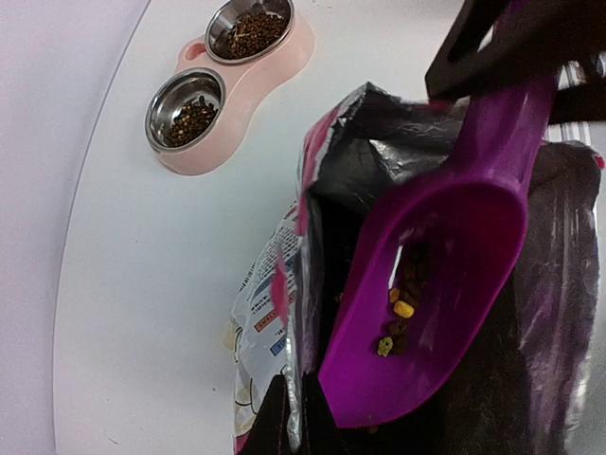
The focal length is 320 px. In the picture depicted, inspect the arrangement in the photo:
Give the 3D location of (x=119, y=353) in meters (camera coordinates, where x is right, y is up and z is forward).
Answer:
(-0.275, -0.206, 0.428)

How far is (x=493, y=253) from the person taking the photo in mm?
103

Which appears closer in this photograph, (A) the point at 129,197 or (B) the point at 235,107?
(B) the point at 235,107

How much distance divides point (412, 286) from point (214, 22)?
465mm

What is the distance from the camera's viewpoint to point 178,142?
0.428 metres

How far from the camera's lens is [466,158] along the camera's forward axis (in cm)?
9.1

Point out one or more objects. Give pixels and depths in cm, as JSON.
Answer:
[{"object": "pink double-bowl feeder", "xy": [237, 81], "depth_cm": 38.8}]

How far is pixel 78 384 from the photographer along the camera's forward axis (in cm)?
44.4

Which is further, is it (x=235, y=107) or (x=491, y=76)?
(x=235, y=107)

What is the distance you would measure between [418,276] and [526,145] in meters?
0.066

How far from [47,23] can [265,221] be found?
0.549 metres

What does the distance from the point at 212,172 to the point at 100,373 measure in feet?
1.266

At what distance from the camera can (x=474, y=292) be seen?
0.111 m

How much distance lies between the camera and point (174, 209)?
0.440 meters

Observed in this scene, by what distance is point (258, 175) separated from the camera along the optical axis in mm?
413

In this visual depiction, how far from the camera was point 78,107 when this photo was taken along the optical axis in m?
0.504

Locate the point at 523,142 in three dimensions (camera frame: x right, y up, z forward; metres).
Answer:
(0.073, 0.025, 0.083)

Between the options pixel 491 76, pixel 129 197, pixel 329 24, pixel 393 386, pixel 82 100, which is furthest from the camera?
pixel 82 100
